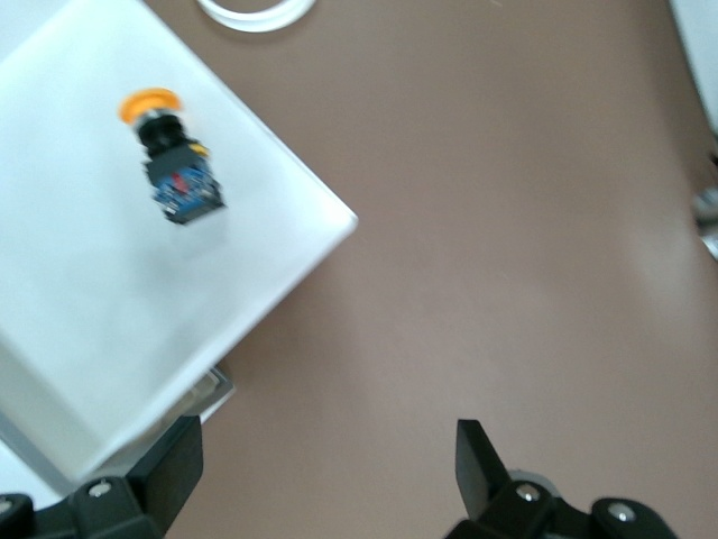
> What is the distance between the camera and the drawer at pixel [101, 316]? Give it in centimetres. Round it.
About 29 cm.
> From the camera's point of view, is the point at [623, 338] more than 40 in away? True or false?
False.
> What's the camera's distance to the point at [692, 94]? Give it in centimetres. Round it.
It's about 51 cm away.
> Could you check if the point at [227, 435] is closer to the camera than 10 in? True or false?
False.
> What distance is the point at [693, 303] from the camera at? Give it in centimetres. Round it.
Estimated at 49 cm.
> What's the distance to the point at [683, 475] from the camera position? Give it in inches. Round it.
Somewhere near 19 in.
